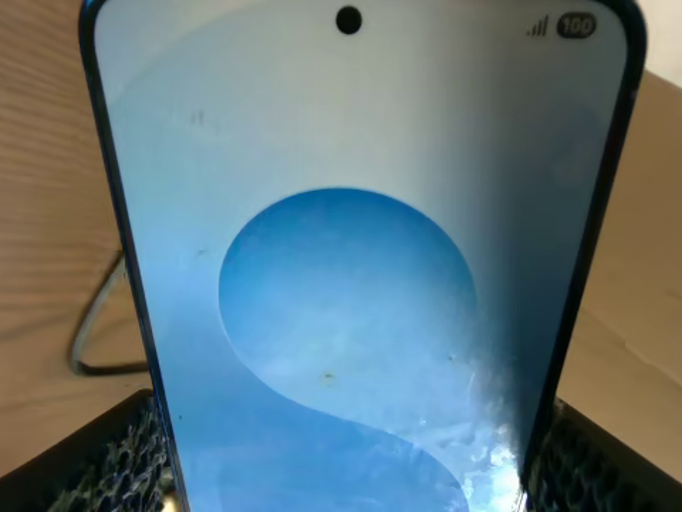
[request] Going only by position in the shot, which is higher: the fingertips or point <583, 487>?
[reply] The fingertips.
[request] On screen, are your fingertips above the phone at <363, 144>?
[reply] Nope.
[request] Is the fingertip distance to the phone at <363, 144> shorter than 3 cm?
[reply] Nope.
